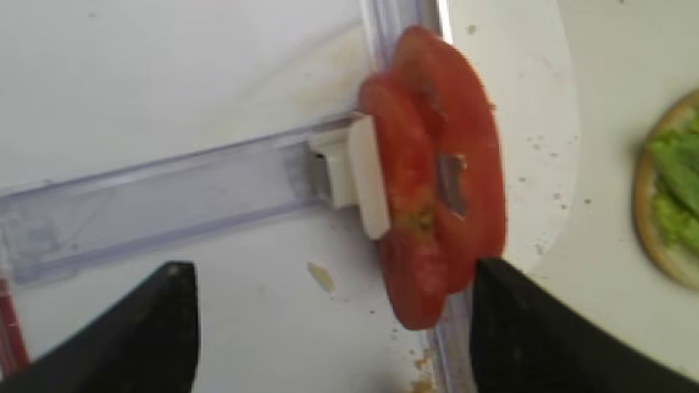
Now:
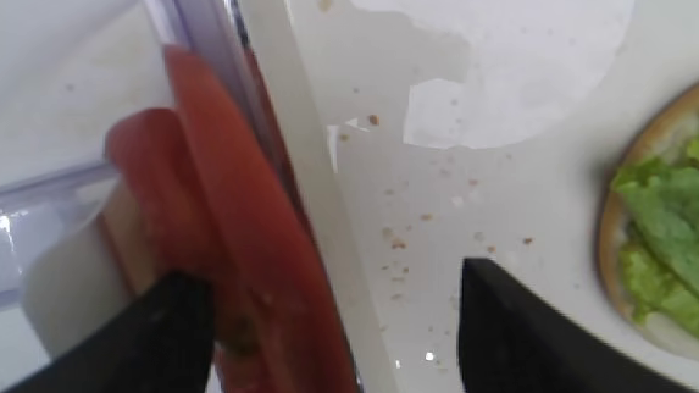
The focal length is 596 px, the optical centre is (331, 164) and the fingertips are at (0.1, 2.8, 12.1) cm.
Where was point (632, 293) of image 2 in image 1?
[663, 229]
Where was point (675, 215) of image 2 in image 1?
[687, 167]
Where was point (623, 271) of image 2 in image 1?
[656, 214]
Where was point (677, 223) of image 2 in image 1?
[689, 173]
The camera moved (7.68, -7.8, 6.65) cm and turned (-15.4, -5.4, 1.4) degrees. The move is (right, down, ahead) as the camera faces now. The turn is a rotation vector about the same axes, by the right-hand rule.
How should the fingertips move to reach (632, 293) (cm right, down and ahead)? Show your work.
In image 1: (663, 229)
Lens distortion: small
With the camera's turn undone = (663, 229) rotated by (15.4, 5.4, -1.4) degrees = (744, 57)
Shift in y = 57 − 293 = -236 px
Pixels from centre = 57 − 164 = -107 px
Depth = (focal length × move down − pixels from centre × move ahead) / shift = (596 × (-7.8) − (-107) × 6.65) / (-236) = (-4648.8 − (-711.55)) / (-236) = -3937.25 / (-236) = 16.7 cm
Right of the camera = (x − centre x) × depth / focal length = (632 − 331) × 16.7 / 596 = 8.4 cm
Down from the camera = (y − centre y) × depth / focal length = (293 − 164) × 16.7 / 596 = 3.6 cm
From the fingertips = (right, down, depth) − fingertips = (8.4, 3.6, 16.7) − (0.1, 2.8, 12.1) = (8.3, 0.8, 4.6) cm
If I closed now, would that point be between the fingertips? no
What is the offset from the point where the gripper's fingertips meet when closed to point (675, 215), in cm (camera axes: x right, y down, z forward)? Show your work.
In image 1: (687, 167)
Lens distortion: small
With the camera's turn undone = (687, 167) rotated by (15.4, 5.4, -1.4) degrees = (782, -13)
Shift in y = -13 − 215 = -228 px
Pixels from centre = -13 − 164 = -177 px
Depth = (focal length × move down − pixels from centre × move ahead) / shift = (596 × (-7.8) − (-177) × 6.65) / (-228) = (-4648.8 − (-1177.05)) / (-228) = -3471.75 / (-228) = 15.2 cm
Right of the camera = (x − centre x) × depth / focal length = (675 − 331) × 15.2 / 596 = 8.8 cm
Down from the camera = (y − centre y) × depth / focal length = (215 − 164) × 15.2 / 596 = 1.3 cm
From the fingertips = (right, down, depth) − fingertips = (8.8, 1.3, 15.2) − (0.1, 2.8, 12.1) = (8.7, -1.5, 3.1) cm
If I closed now, would that point be between the fingertips? no
